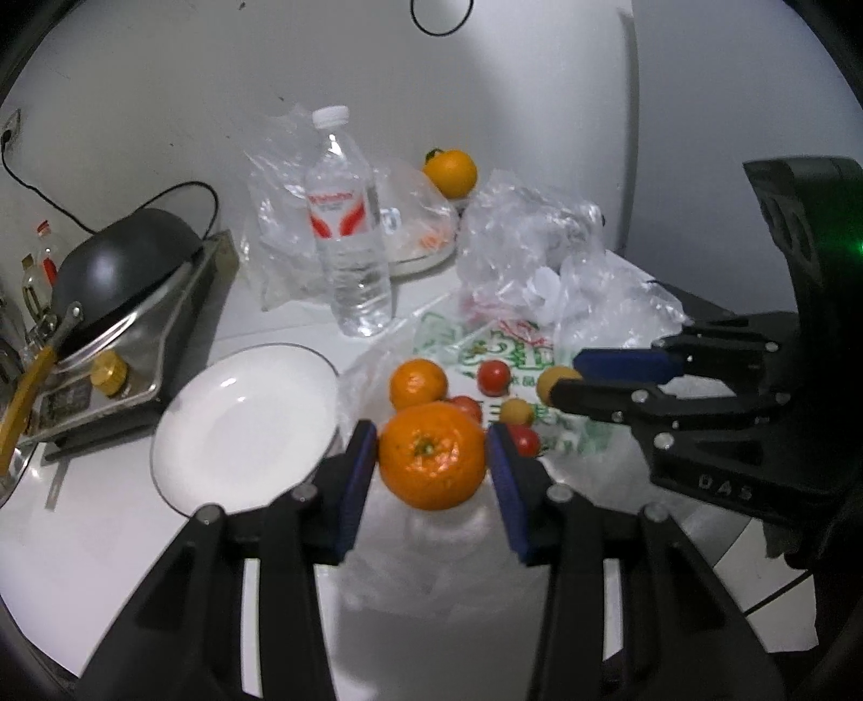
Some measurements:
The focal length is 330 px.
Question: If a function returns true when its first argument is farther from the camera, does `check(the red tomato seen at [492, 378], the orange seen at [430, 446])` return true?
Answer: yes

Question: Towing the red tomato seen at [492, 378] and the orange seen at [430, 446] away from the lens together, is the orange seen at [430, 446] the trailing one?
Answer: yes

